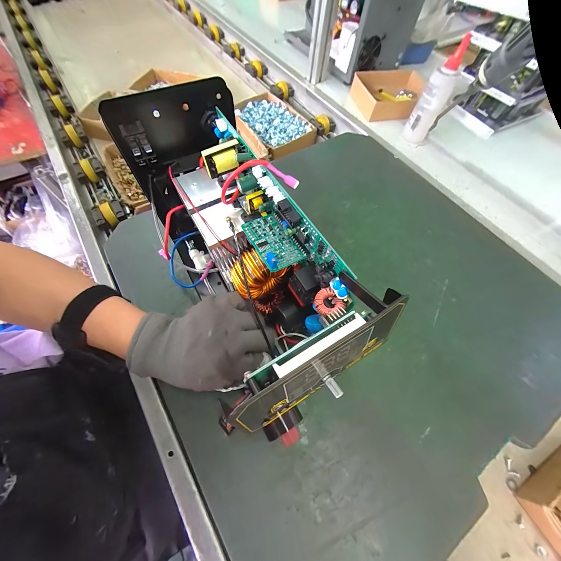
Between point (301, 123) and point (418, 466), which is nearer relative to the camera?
point (418, 466)

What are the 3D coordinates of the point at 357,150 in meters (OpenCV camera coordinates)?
(0.167, -0.282, 0.518)

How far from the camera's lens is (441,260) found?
0.408 metres

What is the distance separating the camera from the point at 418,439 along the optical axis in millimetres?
286

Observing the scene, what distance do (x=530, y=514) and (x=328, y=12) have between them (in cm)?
93.9

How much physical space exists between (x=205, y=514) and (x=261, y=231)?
0.298 metres

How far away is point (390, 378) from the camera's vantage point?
0.318 m

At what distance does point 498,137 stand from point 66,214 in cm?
109.4

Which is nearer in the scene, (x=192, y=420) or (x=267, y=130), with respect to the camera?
(x=192, y=420)

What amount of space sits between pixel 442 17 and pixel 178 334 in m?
1.003

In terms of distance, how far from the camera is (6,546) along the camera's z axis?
0.126 meters

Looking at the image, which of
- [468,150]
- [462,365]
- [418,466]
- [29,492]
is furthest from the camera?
[468,150]

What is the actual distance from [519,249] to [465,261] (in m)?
0.119

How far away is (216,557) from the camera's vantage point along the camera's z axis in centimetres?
23.7

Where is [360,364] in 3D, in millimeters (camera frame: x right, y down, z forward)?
(108, 113, 321)

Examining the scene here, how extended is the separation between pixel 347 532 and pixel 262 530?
87mm

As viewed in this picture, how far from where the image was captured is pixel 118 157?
0.578 metres

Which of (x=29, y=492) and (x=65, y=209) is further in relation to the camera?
(x=65, y=209)

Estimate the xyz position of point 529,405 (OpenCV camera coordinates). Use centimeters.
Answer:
(31.9, 16.0, 30.6)

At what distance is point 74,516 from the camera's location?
165 mm

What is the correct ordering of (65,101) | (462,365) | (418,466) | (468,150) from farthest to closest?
(65,101) > (468,150) > (462,365) > (418,466)

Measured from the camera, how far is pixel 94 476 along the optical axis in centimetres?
19.5

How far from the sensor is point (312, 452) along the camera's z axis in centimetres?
27.6
